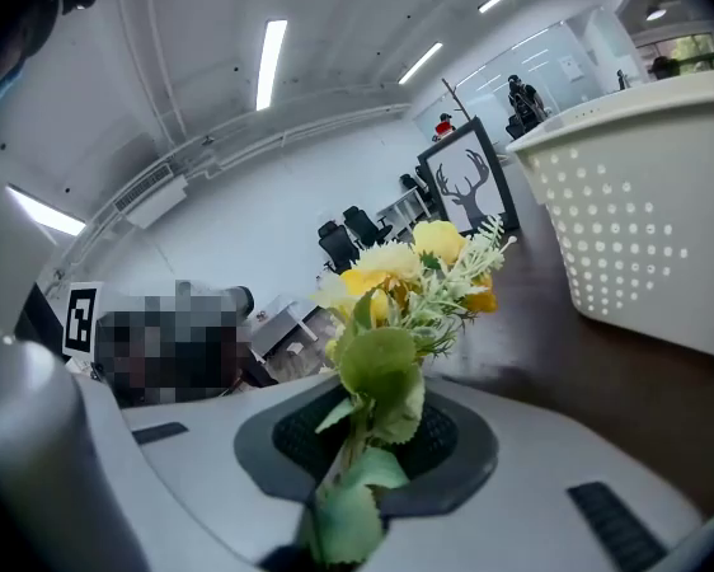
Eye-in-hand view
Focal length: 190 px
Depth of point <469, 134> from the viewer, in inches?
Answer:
It's 9.8 in away.
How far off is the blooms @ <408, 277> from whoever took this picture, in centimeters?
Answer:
It's about 10.7 cm away.
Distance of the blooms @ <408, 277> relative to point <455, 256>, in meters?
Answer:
Around 0.038 m, point to point.
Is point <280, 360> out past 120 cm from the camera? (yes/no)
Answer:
yes
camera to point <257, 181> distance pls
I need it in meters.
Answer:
It's roughly 3.109 m from the lens.
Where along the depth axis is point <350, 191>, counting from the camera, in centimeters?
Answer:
That's 374.9 cm.
